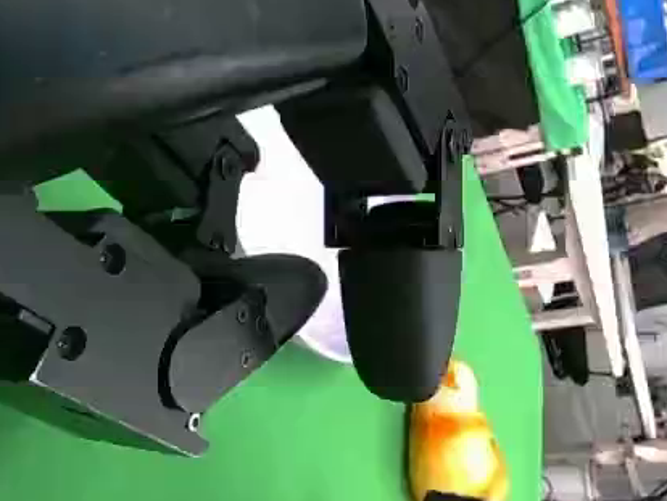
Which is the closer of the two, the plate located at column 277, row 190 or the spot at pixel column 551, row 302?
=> plate located at column 277, row 190
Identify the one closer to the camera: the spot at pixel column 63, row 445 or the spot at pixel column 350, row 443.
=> spot at pixel column 63, row 445
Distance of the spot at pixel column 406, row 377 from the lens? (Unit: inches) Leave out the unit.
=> 5.3
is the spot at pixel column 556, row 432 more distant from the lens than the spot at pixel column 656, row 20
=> yep
